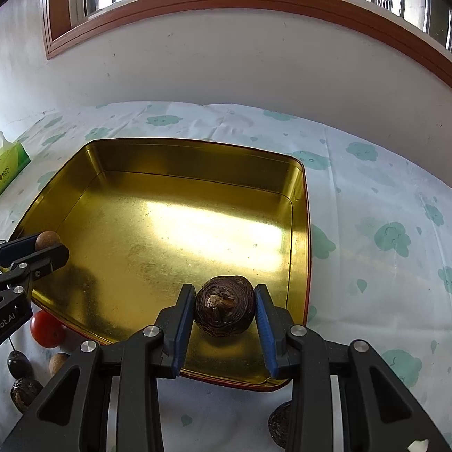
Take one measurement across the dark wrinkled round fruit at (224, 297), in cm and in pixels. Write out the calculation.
Physical size ≈ 3.4 cm
Opposite edges: (224, 275), (224, 337)
Size in the image = 337 - 275 = 62 px
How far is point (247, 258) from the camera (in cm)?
17.2
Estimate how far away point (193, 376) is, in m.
0.081
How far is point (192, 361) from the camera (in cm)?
12.5
